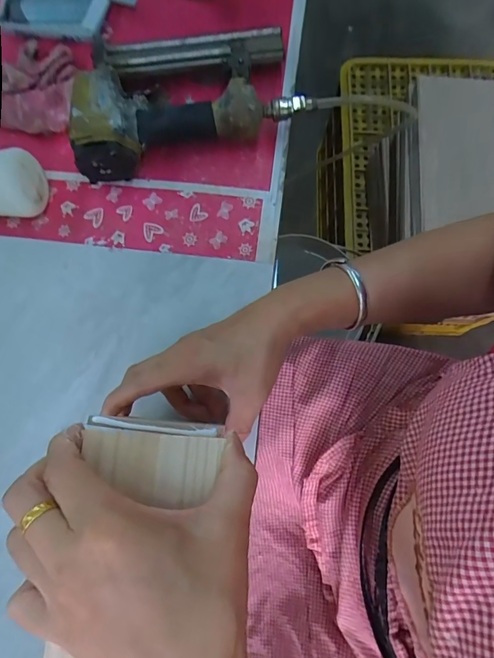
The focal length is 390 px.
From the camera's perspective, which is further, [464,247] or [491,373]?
[464,247]

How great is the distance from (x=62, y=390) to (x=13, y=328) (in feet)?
0.270

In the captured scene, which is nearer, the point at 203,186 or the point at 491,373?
the point at 491,373

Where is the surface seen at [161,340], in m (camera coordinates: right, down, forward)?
(-0.084, 0.011, 0.388)

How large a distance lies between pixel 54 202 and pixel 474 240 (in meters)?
0.420

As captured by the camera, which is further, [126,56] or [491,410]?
[126,56]

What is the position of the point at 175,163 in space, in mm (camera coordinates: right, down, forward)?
(-79, -184, 436)

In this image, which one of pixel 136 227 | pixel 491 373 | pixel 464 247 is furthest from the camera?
pixel 136 227

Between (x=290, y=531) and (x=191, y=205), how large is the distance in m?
0.436

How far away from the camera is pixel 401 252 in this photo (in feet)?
1.079

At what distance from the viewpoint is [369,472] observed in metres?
0.389

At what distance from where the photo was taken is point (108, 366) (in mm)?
389

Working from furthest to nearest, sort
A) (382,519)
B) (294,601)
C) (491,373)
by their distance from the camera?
(294,601), (382,519), (491,373)

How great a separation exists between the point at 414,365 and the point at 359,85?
0.810 m

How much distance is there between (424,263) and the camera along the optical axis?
31.7 centimetres

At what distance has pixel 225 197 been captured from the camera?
1.401 ft

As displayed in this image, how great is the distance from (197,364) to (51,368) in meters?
0.184

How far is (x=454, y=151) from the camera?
0.693m

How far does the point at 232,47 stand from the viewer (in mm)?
433

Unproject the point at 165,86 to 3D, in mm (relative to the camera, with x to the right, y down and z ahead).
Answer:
(-94, -280, 452)

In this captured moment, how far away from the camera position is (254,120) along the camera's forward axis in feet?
1.329

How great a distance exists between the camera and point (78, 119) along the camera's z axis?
1.268ft

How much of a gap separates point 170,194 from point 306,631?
53.6 cm
